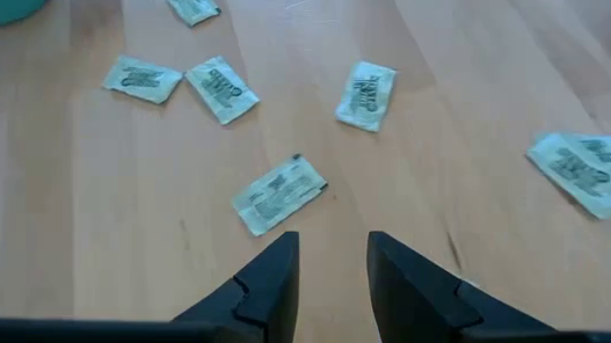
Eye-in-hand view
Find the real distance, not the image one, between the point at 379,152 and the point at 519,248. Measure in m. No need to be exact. I'd say 0.11 meters.
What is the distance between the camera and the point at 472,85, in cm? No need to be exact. Its depth is about 30 centimeters.
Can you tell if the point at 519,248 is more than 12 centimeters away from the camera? Yes.
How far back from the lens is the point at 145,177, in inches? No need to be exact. About 10 inches.
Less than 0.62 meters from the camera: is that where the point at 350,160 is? Yes.
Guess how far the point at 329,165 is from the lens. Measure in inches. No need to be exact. Close to 10 inches.
